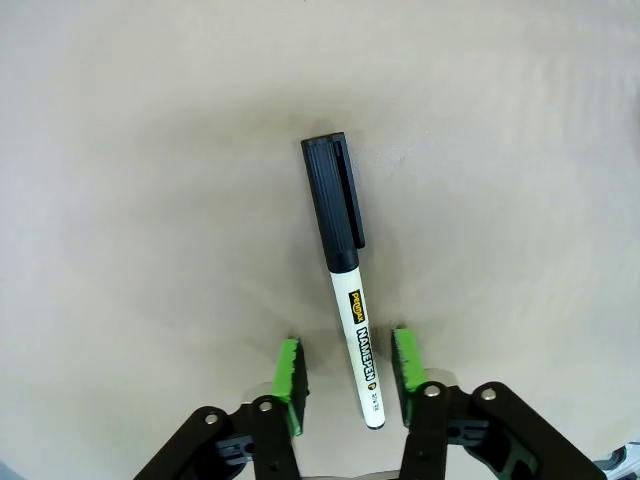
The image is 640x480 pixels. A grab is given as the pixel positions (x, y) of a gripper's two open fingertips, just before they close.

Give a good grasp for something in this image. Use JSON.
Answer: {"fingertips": [[313, 315], [391, 300]]}

